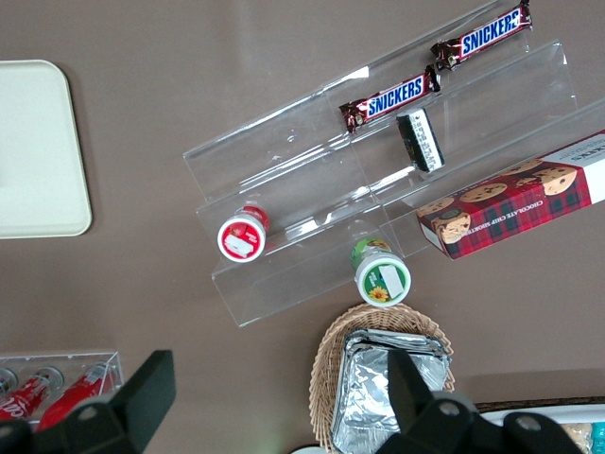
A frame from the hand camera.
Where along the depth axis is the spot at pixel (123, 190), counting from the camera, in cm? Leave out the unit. 57.7
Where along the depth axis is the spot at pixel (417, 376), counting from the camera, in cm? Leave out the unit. 11.7
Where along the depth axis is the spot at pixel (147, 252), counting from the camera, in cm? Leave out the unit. 60.2
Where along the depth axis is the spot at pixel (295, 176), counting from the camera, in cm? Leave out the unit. 56.6
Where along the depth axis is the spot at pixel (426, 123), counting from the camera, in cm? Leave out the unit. 41.7
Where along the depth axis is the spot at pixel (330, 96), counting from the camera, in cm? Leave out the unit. 53.9
